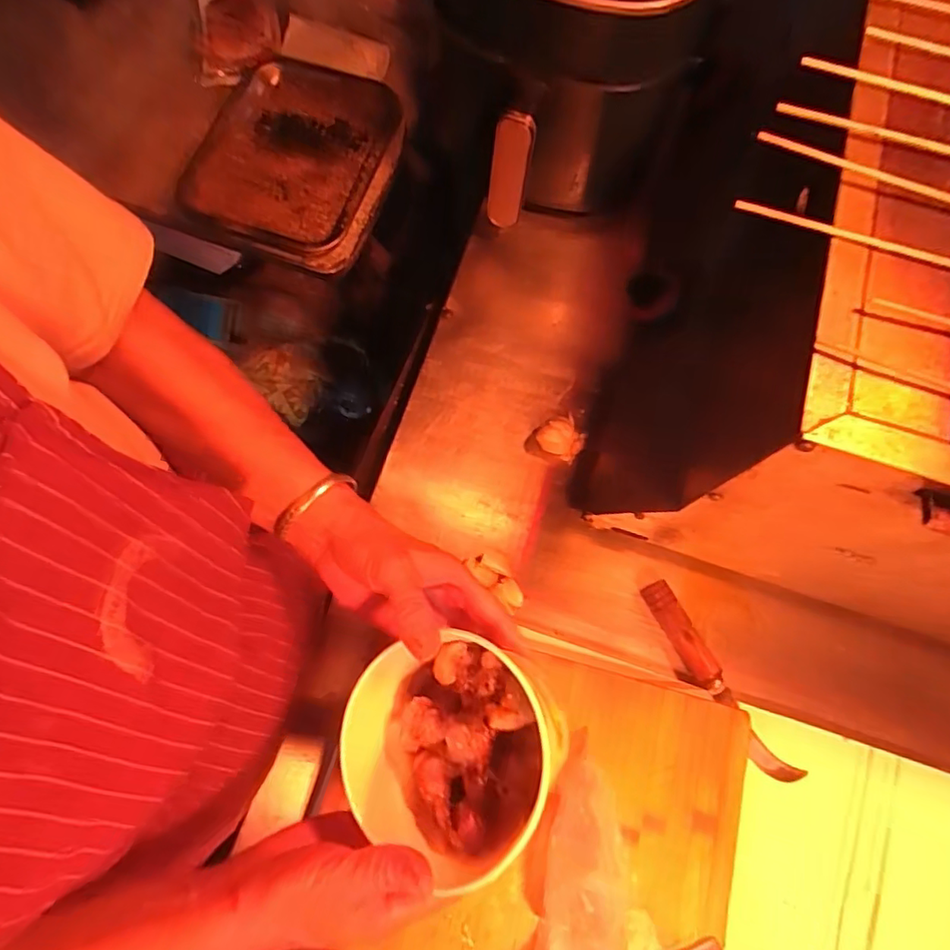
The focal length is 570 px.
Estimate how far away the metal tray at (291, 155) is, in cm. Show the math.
Edges: (341, 72), (253, 247)
Physical size across the view ~ 22.5 cm
Size in the image = sqrt((341 - 253)**2 + (247 - 72)**2) = 196 px
Depth = focal length * physical size / size in the image = 570 * 22.5 / 196 = 65.4 cm
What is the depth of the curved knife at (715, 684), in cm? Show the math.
Edges: (644, 586), (789, 783)
Physical size across the view ~ 20.5 cm
Size in the image = sqrt((789 - 644)**2 + (783 - 586)**2) = 245 px
Depth = focal length * physical size / size in the image = 570 * 20.5 / 245 = 47.7 cm
